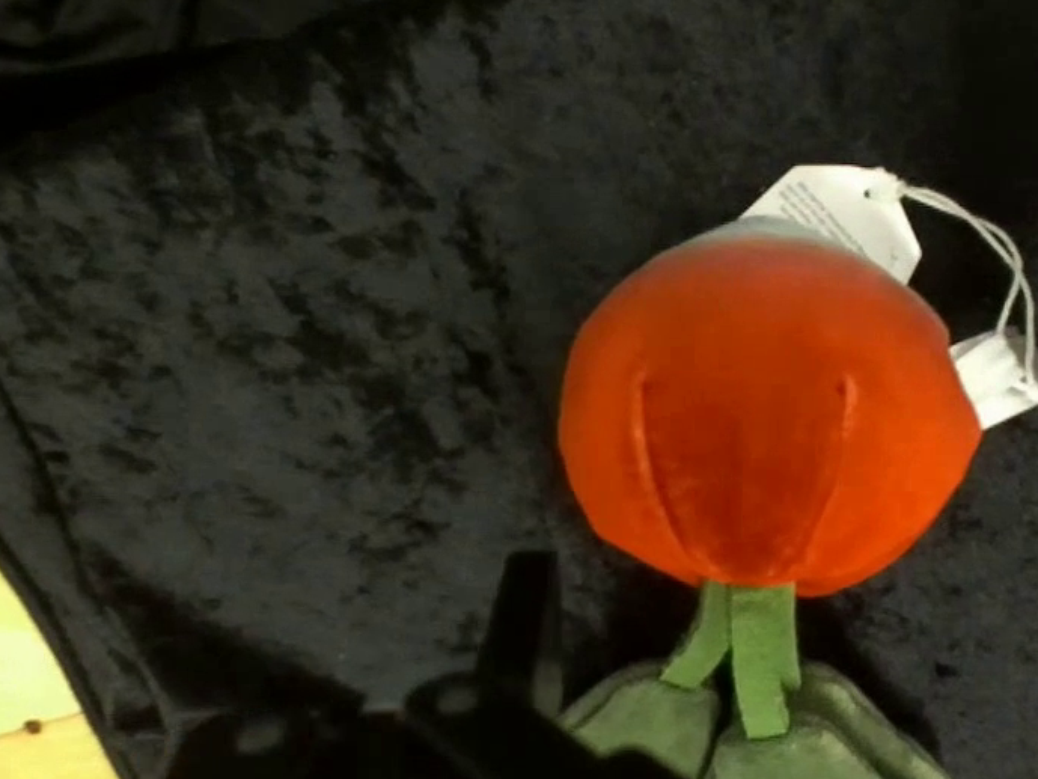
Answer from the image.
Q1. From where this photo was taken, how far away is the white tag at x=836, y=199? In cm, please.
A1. 24.5 cm

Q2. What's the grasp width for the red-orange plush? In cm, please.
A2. 8.3 cm

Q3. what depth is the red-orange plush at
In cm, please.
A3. 20.0 cm

